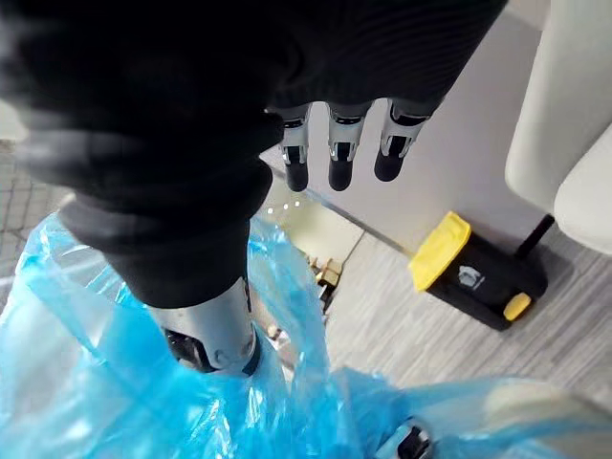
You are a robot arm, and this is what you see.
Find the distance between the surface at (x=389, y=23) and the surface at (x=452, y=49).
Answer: Somewhere around 2.4cm.
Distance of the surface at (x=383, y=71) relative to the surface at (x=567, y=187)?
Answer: Just about 87.2cm.
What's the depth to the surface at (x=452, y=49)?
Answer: Approximately 8.2cm.
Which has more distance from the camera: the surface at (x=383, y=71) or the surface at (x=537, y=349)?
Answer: The surface at (x=537, y=349) lies farther out.
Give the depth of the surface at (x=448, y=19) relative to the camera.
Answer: Roughly 7.1cm from the viewpoint.
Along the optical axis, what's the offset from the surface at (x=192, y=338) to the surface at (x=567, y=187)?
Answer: Depth difference is 59.5cm.
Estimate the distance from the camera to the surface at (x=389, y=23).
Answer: About 7.1cm.
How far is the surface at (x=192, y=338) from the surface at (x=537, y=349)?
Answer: About 130.5cm.
